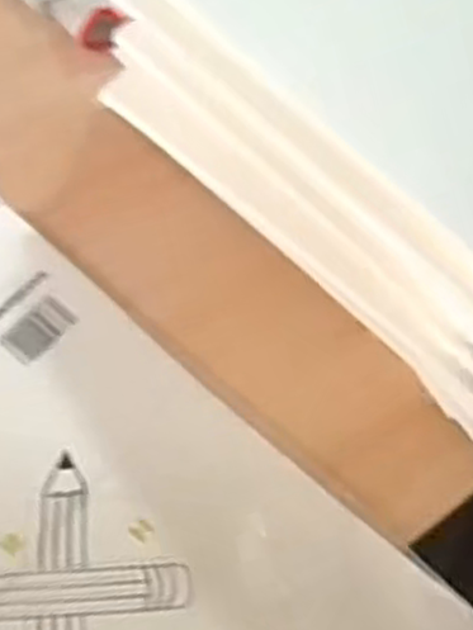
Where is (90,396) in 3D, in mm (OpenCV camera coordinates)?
(-88, 48, 560)

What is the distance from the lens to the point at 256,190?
0.58m

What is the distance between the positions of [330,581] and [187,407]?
0.13 meters

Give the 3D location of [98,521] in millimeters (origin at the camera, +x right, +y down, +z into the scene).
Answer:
(-78, 116, 531)

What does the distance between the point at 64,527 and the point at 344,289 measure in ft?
0.71

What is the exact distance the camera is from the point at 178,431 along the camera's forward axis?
55.4cm

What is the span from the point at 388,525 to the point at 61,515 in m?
0.19

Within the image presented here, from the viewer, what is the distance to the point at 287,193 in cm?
56.6

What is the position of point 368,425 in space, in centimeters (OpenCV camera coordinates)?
(8.0, 6.7, 57.9)

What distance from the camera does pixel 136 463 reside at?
1.789 ft

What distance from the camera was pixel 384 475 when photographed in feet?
1.85

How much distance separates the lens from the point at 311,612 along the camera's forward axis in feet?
1.67

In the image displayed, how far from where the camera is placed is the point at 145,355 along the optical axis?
0.57 metres

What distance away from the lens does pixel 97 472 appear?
21.34 inches

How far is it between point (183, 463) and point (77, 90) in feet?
0.98

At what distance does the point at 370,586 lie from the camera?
514mm

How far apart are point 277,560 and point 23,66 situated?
403mm
